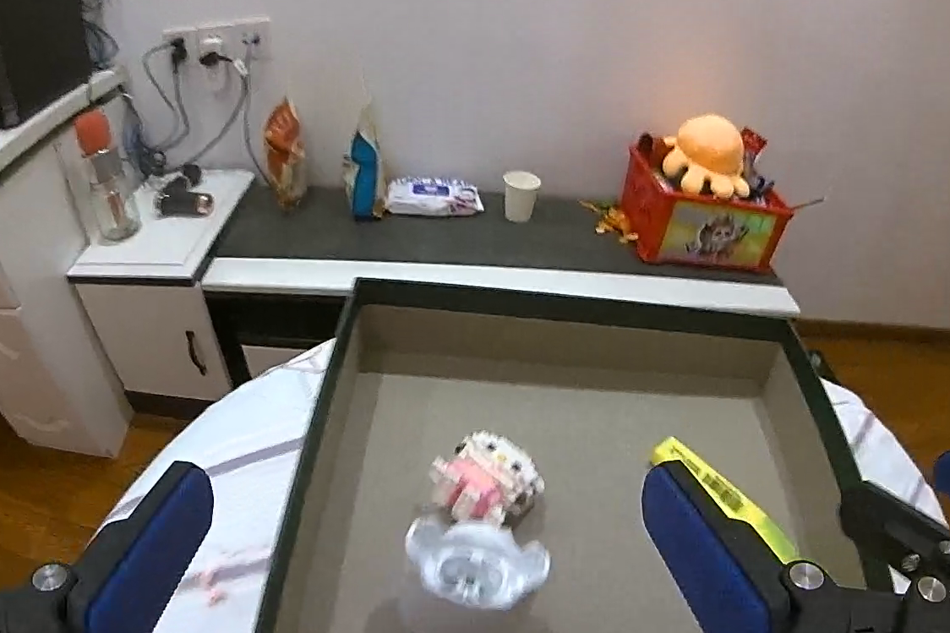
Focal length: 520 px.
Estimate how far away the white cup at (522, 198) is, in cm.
108.1
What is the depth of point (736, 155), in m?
0.845
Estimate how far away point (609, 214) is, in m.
1.075
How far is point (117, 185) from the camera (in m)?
0.860
